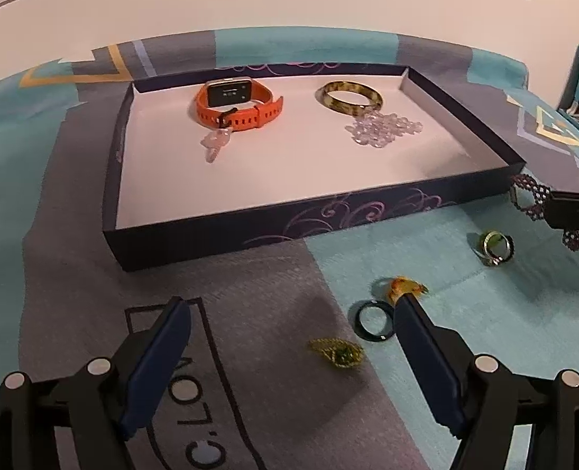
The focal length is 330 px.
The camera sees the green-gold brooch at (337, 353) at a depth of 13.8 cm.
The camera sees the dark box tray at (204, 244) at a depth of 15.9 cm.
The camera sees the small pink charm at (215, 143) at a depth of 22.6 cm.
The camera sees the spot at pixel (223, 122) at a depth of 23.2 cm.
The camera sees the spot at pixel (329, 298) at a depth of 16.0 cm.
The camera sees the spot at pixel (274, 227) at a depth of 16.6 cm.
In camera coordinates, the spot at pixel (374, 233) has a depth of 19.0 cm.
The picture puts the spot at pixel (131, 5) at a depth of 25.8 cm.
